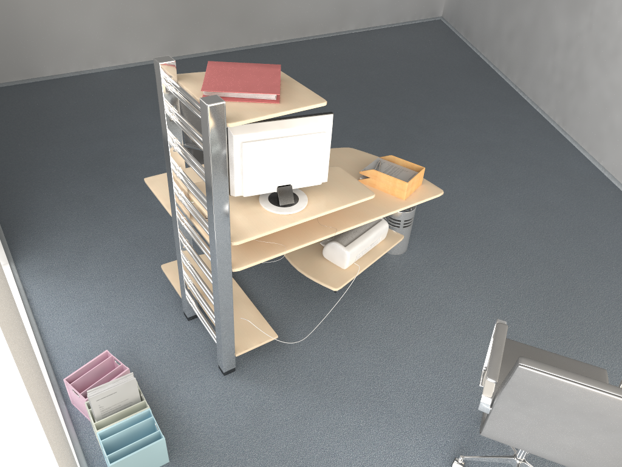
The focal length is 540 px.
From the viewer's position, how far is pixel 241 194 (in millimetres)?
2611

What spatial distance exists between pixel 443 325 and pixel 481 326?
236mm

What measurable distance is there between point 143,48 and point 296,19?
213 cm

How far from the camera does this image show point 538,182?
477 cm

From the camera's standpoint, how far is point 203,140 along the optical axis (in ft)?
6.92

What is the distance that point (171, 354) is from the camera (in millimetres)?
3014

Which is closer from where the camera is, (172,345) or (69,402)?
(69,402)

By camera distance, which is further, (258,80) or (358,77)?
(358,77)

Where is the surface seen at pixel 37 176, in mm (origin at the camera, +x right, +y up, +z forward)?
(-2208, 459, 4357)

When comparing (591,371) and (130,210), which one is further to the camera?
(130,210)

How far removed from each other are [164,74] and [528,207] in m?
3.25

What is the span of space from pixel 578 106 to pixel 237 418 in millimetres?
4571

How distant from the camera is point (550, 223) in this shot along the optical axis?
14.0 ft

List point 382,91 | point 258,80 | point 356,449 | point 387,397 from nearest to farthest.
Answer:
point 258,80 → point 356,449 → point 387,397 → point 382,91

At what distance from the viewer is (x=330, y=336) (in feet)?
10.5

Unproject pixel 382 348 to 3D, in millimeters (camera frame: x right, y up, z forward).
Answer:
(416, -670, 3136)

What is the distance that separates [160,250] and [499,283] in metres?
2.33

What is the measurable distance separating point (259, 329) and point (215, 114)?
1.28 metres

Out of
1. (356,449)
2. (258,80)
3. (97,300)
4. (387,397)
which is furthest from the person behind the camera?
(97,300)

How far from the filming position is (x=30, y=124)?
5045 millimetres

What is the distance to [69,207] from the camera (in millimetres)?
4056

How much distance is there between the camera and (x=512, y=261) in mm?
3852

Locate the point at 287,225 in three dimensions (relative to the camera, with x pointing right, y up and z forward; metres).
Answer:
(-0.11, 0.04, 2.55)
